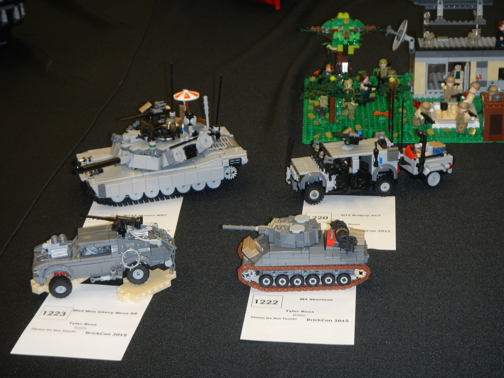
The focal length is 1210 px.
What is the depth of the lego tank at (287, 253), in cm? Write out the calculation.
Opposite edges: (238, 255), (367, 250)
True size ~ 13.6 cm
Apparent size = sqrt((367 - 238)**2 + (255 - 250)**2) = 129 px
Depth = focal length * true size / apparent size = 1210 * 13.6 / 129 = 127.6 cm
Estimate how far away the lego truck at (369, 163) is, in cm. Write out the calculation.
Opposite edges: (285, 178), (453, 156)
True size ~ 20.6 cm
Apparent size = sqrt((453 - 285)**2 + (178 - 156)**2) = 169 px
Depth = focal length * true size / apparent size = 1210 * 20.6 / 169 = 147.5 cm
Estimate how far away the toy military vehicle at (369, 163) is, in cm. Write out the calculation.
Opposite edges: (286, 179), (453, 155)
True size ~ 20.5 cm
Apparent size = sqrt((453 - 286)**2 + (179 - 155)**2) = 169 px
Depth = focal length * true size / apparent size = 1210 * 20.5 / 169 = 146.8 cm
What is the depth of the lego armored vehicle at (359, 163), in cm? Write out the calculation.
Opposite edges: (286, 176), (452, 154)
True size ~ 20.4 cm
Apparent size = sqrt((452 - 286)**2 + (176 - 154)**2) = 167 px
Depth = focal length * true size / apparent size = 1210 * 20.4 / 167 = 147.8 cm
